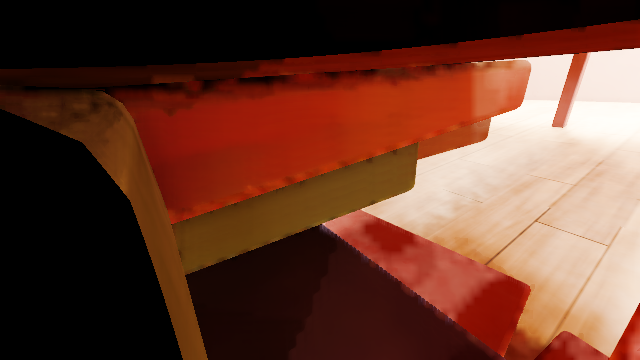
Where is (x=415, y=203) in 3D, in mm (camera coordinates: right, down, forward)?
(304, 75, 761)

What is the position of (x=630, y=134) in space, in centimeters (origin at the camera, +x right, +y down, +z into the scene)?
(162.7, -23.8, 125.3)

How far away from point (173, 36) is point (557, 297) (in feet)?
2.098

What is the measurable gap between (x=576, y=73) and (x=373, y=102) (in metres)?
1.974

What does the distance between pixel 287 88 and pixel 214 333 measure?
141mm

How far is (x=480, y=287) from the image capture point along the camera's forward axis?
0.360 m

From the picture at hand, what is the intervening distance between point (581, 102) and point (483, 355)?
3.273 m

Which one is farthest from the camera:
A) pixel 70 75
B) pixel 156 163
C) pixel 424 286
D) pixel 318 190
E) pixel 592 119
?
pixel 592 119

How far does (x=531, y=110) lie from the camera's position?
2045mm

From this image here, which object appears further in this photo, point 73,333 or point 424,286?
point 424,286

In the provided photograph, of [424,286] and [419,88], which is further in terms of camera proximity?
[424,286]

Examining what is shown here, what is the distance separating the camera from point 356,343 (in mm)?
127

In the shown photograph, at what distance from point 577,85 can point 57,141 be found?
2078mm

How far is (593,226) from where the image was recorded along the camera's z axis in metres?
0.598

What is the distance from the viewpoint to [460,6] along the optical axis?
117 mm

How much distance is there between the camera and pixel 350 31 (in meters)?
0.106

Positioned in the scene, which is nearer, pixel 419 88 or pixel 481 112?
pixel 419 88

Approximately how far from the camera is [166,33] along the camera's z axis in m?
0.069

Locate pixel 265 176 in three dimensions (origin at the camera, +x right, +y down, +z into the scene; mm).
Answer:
(-20, -1, 86)

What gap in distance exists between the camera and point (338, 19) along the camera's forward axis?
10.1 cm

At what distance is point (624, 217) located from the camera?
622 mm

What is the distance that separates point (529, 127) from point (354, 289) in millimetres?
1944

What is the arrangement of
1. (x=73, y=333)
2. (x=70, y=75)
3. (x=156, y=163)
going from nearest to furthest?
(x=70, y=75) < (x=73, y=333) < (x=156, y=163)
